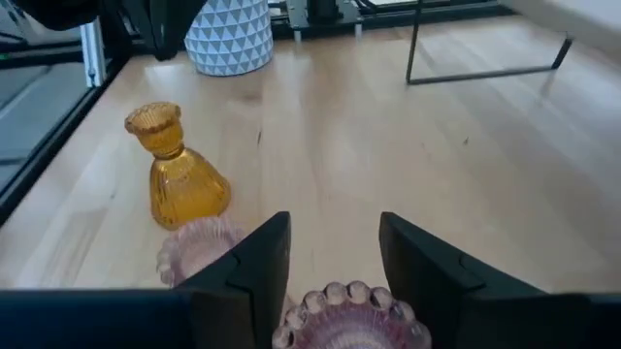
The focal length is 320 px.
| the spot at pixel (245, 64) vs the spot at pixel (561, 206) nearer | the spot at pixel (561, 206) |
| the white patterned pot seen at (231, 35) depth from viewpoint | 418 millimetres |
| the spot at pixel (559, 45)–the white patterned pot seen at (231, 35) distance | 471 millimetres |
| proximity winner the spot at pixel (559, 45) vs the spot at pixel (565, 225) | the spot at pixel (565, 225) |
| range to the spot at pixel (341, 110) | 373 millimetres |
| the spot at pixel (375, 146) compared to the spot at pixel (443, 207), nearer | the spot at pixel (443, 207) |
| the spot at pixel (443, 207) ↔ the spot at pixel (561, 206) distance | 92 millimetres |
| dist the spot at pixel (341, 110) to the spot at pixel (375, 146) | 77 millimetres |
